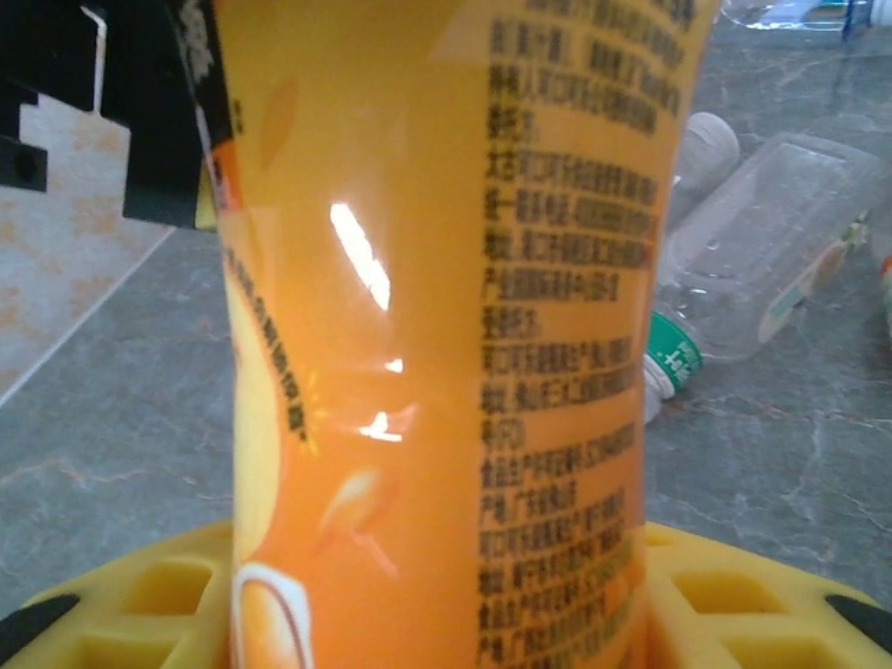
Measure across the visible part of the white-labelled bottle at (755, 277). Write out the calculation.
Physical span ≈ 6.4 cm
Endpoints: (692, 214), (792, 314)
Apparent span = √((792 - 692)² + (314 - 214)²) = 141 px
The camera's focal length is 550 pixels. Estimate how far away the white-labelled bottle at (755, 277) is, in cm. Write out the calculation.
Depth = focal length · physical span / apparent span = 550 · 6.4 / 141 = 25.0 cm
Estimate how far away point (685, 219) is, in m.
0.264
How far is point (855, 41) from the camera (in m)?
0.360
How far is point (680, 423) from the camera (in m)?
0.262
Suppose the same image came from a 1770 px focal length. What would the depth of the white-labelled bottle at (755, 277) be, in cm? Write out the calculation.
Depth = focal length · physical span / apparent span = 1770 · 6.4 / 141 = 80.3 cm
